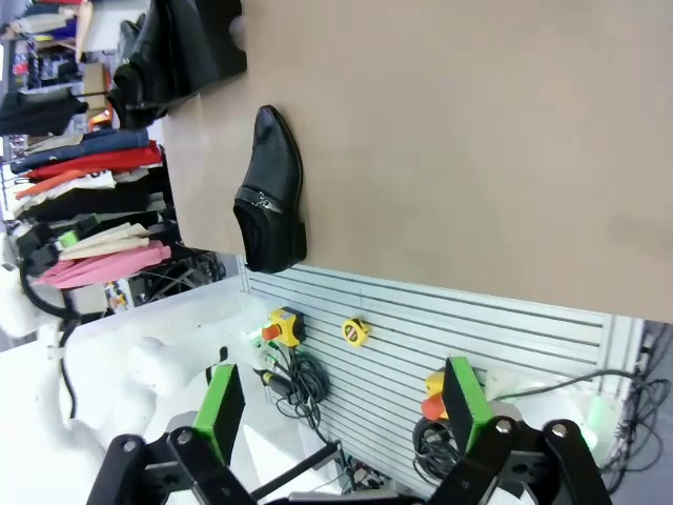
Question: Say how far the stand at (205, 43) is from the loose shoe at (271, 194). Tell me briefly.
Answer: About 0.317 m apart.

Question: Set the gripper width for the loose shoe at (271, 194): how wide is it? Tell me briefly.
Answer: I'd put it at 0.105 m.

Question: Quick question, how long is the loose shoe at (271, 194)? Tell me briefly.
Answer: My estimate is 0.278 m.

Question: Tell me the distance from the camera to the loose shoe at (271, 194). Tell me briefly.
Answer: Roughly 0.583 m.

